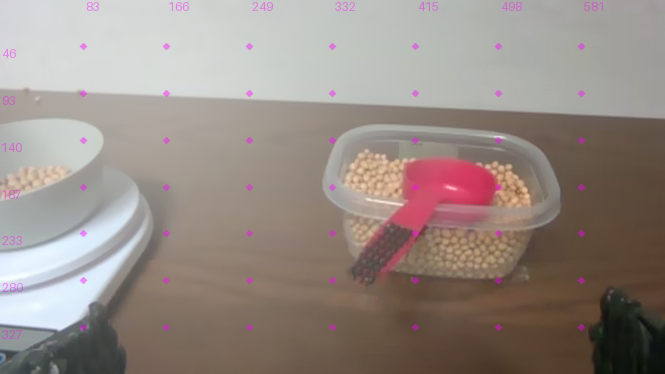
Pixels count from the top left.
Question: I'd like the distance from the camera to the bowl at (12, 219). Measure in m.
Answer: 0.293 m

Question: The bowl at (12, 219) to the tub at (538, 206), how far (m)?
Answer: 0.322 m

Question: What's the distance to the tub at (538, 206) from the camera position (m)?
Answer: 0.297 m

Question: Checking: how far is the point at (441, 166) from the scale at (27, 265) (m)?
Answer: 0.282 m

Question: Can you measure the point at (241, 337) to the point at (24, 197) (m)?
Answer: 0.155 m

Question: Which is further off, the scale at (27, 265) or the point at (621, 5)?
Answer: the point at (621, 5)

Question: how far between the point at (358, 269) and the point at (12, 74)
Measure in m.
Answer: 0.637 m

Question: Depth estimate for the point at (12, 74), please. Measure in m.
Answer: 0.653 m

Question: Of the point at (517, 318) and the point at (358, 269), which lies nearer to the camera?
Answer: the point at (358, 269)

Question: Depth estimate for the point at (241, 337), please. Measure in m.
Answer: 0.305 m

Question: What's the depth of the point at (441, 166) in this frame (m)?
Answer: 0.347 m

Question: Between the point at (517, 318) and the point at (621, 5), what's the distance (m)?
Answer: 0.411 m

